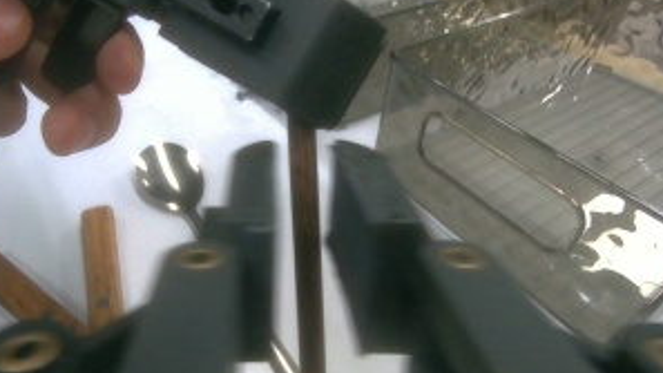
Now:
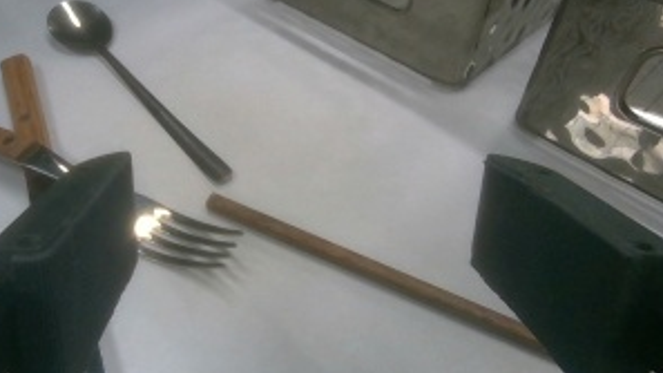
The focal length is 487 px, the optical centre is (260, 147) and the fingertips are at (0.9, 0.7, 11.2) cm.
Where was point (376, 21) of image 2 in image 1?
[510, 243]
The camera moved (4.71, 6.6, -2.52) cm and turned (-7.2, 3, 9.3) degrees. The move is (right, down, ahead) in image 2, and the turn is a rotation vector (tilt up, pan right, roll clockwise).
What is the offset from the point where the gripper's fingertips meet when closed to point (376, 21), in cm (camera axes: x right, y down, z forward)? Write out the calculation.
Match in image 1: (510, 243)
Lens distortion: small
Without the rotation = (510, 243) rotated by (7.2, -3, -9.3) degrees = (483, 141)
Parallax in y = 141 - 21 = 120 px
Pixels from centre = 141 - 147 = -6 px
Depth = (focal length * move down - pixels from centre * move ahead) / parallax = (487 * 6.6 - (-6) * (-2.52)) / 120 = (3214.2 - 15.12) / 120 = 3199.08 / 120 = 26.7 cm
Right of the camera = (x - centre x) * depth / focal length = (376 - 260) * 26.7 / 487 = 6.4 cm
Down from the camera = (y - centre y) * depth / focal length = (21 - 147) * 26.7 / 487 = -6.9 cm
From the fingertips = (right, down, depth) - fingertips = (6.4, -6.9, 26.7) - (0.9, 0.7, 11.2) = (5.5, -7.6, 15.5) cm
Between the fingers? no
